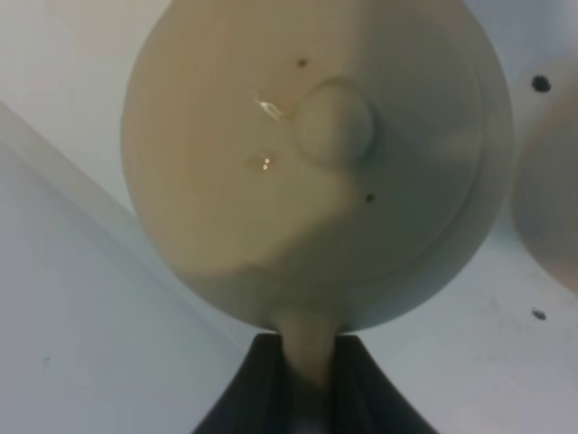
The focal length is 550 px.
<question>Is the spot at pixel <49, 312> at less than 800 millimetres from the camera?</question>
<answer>yes</answer>
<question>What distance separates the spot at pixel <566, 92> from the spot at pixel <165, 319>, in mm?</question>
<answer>304 millimetres</answer>
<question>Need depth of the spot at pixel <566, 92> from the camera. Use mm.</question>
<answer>191 millimetres</answer>
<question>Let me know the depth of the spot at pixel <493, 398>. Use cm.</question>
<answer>32.9 centimetres</answer>
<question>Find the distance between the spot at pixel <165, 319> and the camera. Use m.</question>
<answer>0.401 metres</answer>
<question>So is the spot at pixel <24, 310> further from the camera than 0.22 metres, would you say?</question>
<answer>yes</answer>
